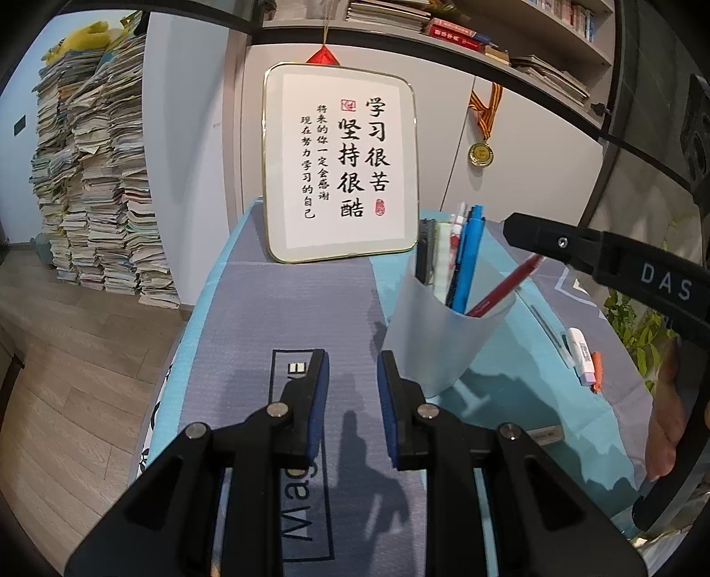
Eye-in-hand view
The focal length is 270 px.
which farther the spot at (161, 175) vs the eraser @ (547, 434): the spot at (161, 175)
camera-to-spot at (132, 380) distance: 611 millimetres
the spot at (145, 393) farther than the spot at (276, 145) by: 344 millimetres
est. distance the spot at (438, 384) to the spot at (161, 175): 724 millimetres
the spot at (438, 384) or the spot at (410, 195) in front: the spot at (438, 384)
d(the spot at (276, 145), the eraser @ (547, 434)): 391 millimetres
